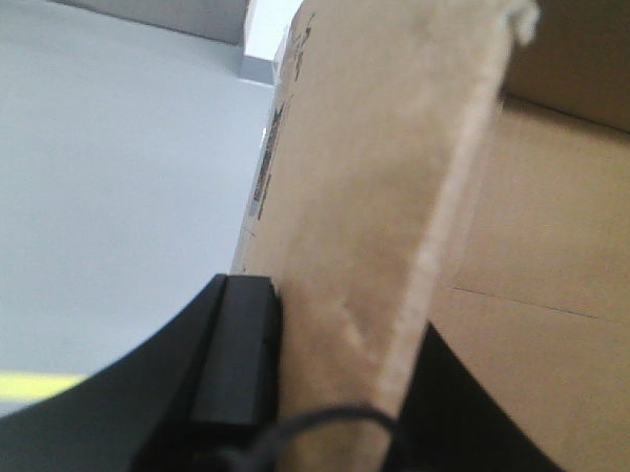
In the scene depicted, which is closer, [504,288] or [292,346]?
[292,346]

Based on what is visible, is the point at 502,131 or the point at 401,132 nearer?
the point at 401,132

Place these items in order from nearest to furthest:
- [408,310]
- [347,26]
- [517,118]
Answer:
[408,310], [347,26], [517,118]

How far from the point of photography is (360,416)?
0.07 meters

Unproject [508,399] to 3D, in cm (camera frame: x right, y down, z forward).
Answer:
(12.6, 10.6, 34.8)

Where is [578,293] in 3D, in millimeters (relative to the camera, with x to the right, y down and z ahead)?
(179, 39, 361)

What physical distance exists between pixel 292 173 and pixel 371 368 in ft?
0.27

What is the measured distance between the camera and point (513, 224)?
1.148 ft

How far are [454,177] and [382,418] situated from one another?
31 mm

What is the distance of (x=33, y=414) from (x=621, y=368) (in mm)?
398

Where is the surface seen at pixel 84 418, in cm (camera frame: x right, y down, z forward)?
(-2.7, 2.1, 6.2)

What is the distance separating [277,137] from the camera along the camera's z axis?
202 mm

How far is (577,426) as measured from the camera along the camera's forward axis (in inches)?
14.15

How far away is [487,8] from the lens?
67 mm

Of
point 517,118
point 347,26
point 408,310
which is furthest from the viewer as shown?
point 517,118

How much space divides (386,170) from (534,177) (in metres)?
0.31

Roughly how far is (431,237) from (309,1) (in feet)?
0.52

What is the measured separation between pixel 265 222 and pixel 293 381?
86 millimetres

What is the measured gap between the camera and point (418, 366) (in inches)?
3.03

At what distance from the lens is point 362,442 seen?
0.06m

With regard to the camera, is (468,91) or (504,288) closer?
(468,91)

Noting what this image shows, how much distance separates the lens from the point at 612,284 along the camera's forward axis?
36.9 cm

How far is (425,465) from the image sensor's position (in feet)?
0.20
